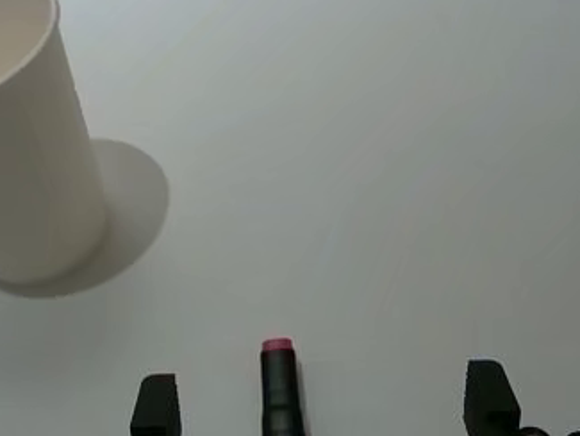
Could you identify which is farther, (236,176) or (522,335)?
(236,176)

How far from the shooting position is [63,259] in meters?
0.298

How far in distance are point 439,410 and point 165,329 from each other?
0.113 metres

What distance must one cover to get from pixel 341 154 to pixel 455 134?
0.057 metres

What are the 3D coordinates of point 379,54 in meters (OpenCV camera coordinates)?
(0.049, -0.089, 0.380)

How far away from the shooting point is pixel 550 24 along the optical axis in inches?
15.07

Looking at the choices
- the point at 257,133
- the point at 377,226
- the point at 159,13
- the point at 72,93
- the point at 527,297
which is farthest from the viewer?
the point at 159,13

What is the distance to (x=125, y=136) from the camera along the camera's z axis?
0.359m

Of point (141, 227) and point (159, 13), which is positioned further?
point (159, 13)

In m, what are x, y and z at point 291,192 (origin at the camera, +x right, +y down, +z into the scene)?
(0.001, -0.012, 0.327)

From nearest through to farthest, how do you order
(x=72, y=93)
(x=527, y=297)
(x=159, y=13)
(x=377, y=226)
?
(x=72, y=93) → (x=527, y=297) → (x=377, y=226) → (x=159, y=13)

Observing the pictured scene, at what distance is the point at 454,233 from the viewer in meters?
0.307

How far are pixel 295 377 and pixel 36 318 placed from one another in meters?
0.115

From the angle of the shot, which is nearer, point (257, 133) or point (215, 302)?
point (215, 302)

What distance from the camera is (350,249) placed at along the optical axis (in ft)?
1.008

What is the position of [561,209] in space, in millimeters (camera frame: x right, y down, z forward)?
(120, -4, 309)

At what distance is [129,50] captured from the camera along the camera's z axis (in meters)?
0.402

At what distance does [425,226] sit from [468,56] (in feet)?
0.379

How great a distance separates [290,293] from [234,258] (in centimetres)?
3.0

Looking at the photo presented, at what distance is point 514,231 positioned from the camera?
0.305 metres

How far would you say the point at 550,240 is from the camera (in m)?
0.301

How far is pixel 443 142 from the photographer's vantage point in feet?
1.107

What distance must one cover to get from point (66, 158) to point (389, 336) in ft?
0.468
